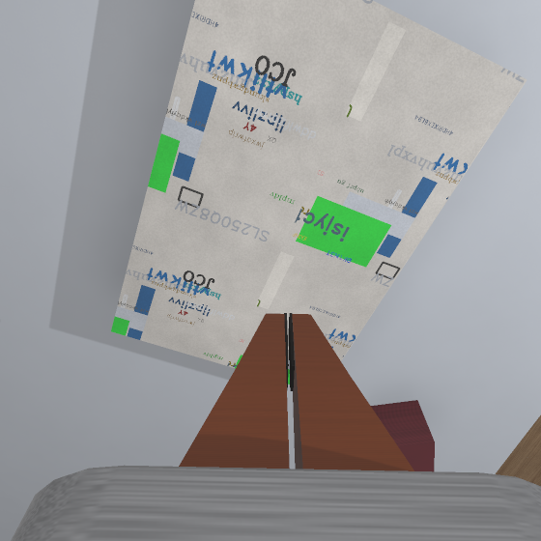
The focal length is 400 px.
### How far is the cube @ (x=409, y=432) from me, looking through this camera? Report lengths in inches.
~11.1 in

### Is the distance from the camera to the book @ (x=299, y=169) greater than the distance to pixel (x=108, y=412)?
no

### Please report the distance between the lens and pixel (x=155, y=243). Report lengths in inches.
~8.0 in

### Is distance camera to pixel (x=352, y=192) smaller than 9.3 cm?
no

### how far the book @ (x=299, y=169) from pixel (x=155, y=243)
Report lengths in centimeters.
~8.2 cm

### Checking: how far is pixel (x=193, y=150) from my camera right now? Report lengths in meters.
~0.178 m

